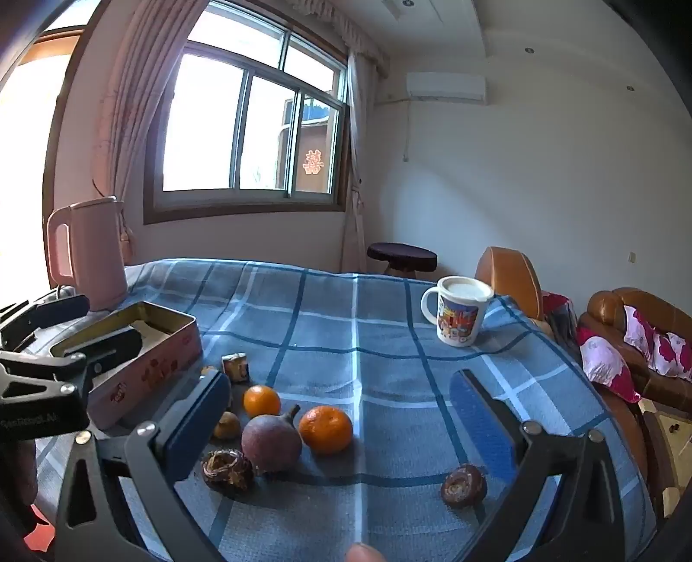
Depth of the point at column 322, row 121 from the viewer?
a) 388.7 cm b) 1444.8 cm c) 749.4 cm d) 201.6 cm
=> d
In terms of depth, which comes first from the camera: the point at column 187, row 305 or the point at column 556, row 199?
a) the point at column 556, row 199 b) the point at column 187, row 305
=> b
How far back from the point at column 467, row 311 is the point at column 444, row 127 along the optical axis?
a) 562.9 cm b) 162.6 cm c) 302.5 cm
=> b
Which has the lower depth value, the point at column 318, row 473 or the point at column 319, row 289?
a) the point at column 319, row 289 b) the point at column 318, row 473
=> b
